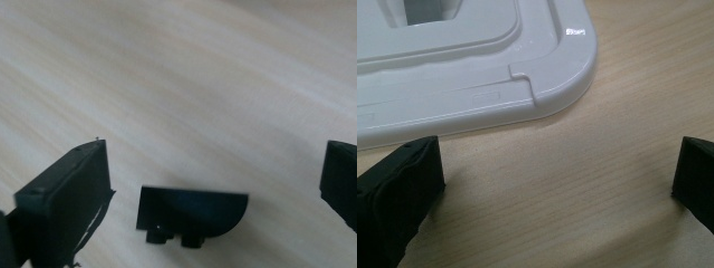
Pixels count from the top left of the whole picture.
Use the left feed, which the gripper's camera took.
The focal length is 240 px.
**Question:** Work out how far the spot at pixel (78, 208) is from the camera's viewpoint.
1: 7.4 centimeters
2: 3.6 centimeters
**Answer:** 1

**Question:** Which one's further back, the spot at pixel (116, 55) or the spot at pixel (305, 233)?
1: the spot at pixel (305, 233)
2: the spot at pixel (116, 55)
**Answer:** 2

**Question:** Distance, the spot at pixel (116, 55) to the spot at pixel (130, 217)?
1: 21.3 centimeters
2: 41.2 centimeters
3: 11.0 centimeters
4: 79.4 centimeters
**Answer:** 3

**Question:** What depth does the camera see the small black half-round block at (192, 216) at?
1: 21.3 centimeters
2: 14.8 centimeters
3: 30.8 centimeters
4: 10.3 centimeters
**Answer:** 4

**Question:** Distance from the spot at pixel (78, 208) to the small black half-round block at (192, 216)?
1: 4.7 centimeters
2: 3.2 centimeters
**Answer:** 1

